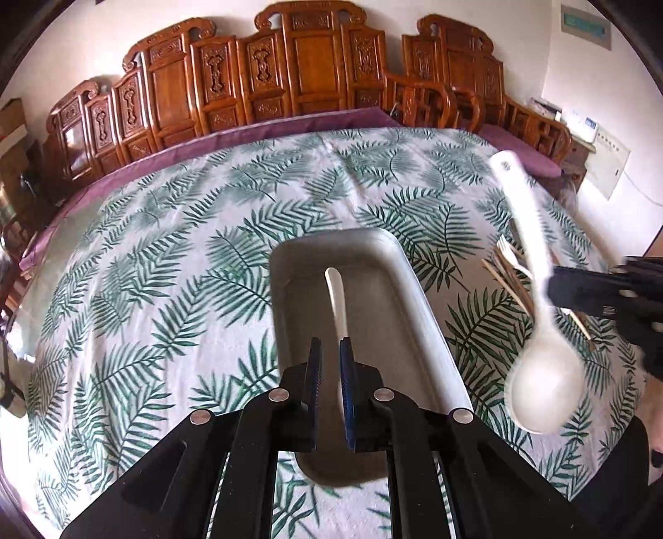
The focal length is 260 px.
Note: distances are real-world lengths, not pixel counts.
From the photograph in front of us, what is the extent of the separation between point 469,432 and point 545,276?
0.092 metres

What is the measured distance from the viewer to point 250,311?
25.3cm

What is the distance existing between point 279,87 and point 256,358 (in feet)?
3.915

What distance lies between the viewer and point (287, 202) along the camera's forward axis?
1.202 ft

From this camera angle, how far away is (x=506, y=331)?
228mm

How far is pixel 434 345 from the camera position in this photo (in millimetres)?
188

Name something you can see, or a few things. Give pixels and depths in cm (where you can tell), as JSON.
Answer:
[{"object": "large white spoon", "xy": [544, 380]}, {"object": "grey rectangular tray", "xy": [419, 299], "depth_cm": 20.4}, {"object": "small white spoon", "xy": [338, 303]}]

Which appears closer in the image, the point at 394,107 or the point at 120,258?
the point at 120,258

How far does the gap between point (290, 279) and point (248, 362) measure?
0.307ft

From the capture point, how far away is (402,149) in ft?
1.600

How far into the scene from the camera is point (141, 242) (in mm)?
333

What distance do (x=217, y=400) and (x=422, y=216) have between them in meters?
0.341

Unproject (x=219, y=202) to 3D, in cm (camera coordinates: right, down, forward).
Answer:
(-18.5, -13.2, 37.9)

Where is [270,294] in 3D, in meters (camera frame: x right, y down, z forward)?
(-0.048, 0.010, 0.198)

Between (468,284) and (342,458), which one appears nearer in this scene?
(342,458)

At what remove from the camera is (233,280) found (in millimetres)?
279

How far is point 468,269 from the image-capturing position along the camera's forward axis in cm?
28.2

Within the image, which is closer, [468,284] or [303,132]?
[468,284]
